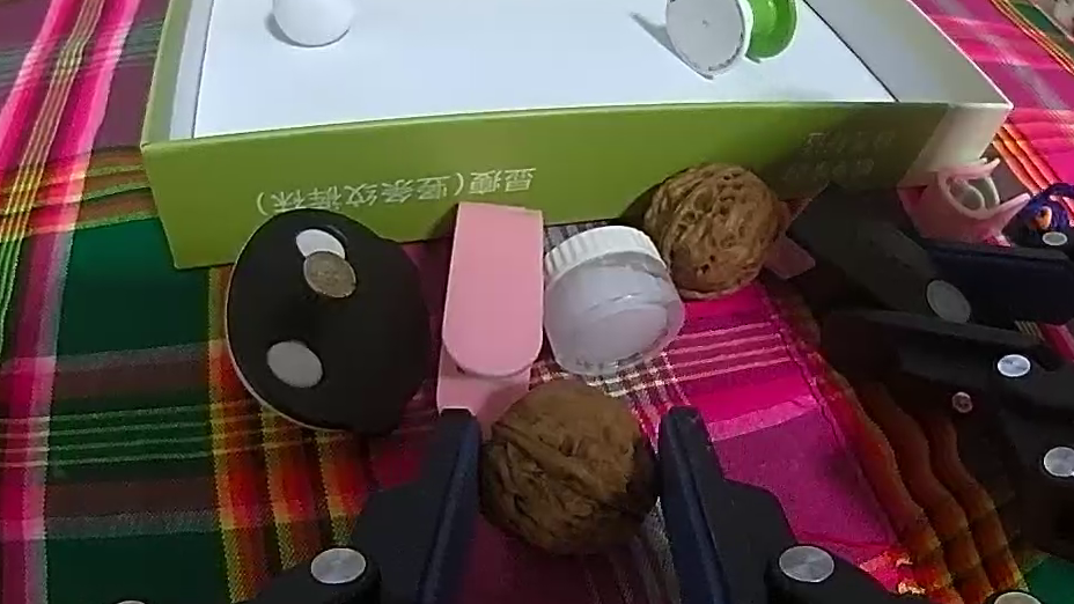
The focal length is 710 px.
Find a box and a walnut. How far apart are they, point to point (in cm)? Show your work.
Box: pixel (568, 167), depth ~ 15.4 cm
Walnut: pixel (566, 480), depth ~ 10.7 cm
Gap across the image ~ 5.4 cm
Depth gap = 15.4 - 10.7 = 4.7 cm
Total distance = sqrt(gap across the image**2 + depth gap**2) = sqrt(5.4**2 + 4.7**2) = 7.2 cm
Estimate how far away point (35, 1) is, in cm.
20.1
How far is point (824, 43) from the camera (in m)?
0.260
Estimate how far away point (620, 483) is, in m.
0.108
